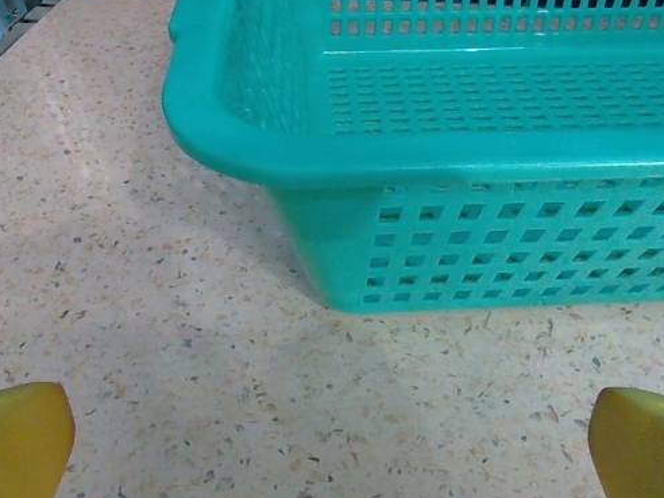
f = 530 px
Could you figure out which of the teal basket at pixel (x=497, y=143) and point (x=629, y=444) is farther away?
The teal basket at pixel (x=497, y=143)
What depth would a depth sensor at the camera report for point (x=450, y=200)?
12.9 cm
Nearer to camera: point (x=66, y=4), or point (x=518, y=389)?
Point (x=518, y=389)
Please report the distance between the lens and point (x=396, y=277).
17.0 cm
